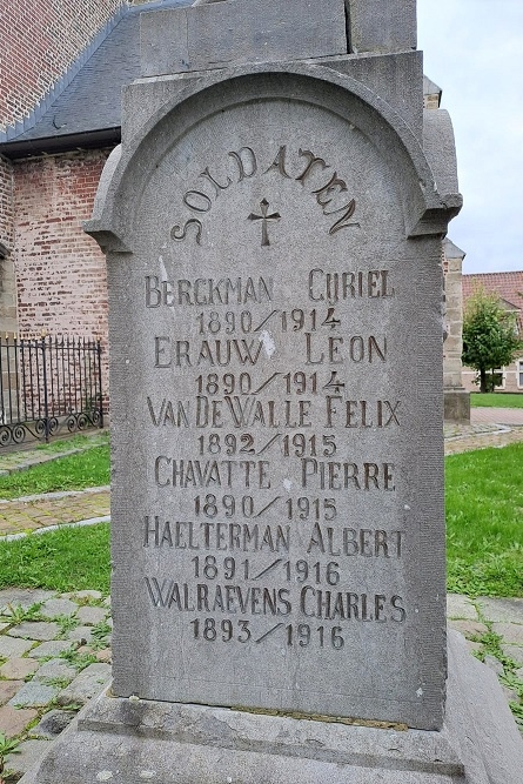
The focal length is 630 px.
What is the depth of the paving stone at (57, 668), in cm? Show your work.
Endpoints: (34, 675), (76, 672)
Physical span ~ 20.6 cm
Span in the image = sqrt((76 - 34)**2 + (675 - 672)**2) = 42 px
Depth = focal length * physical span / span in the image = 630 * 20.6 / 42 = 309.0 cm
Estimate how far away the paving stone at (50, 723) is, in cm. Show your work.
Endpoints: (30, 733), (75, 712)
Physical span ~ 20.7 cm
Span in the image = sqrt((75 - 30)**2 + (733 - 712)**2) = 50 px
Depth = focal length * physical span / span in the image = 630 * 20.7 / 50 = 260.8 cm
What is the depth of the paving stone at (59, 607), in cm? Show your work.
Endpoints: (41, 612), (77, 604)
Physical span ~ 22.1 cm
Span in the image = sqrt((77 - 41)**2 + (612 - 604)**2) = 37 px
Depth = focal length * physical span / span in the image = 630 * 22.1 / 37 = 376.3 cm
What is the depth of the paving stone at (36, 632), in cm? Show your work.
Endpoints: (7, 631), (59, 631)
Physical span ~ 28.7 cm
Span in the image = 59 - 7 = 52 px
Depth = focal length * physical span / span in the image = 630 * 28.7 / 52 = 347.7 cm
